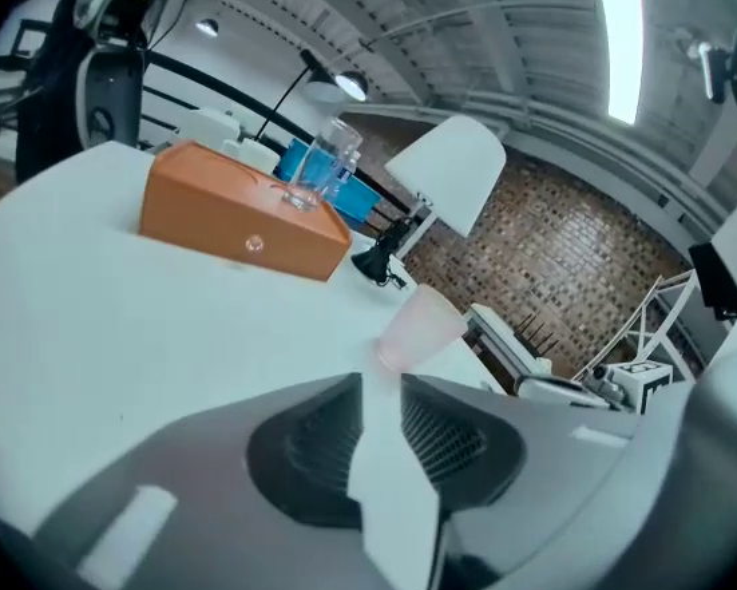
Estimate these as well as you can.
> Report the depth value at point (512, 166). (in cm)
169.5 cm
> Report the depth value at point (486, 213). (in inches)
74.4 in
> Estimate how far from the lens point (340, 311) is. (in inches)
10.8 in
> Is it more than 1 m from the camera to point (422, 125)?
yep
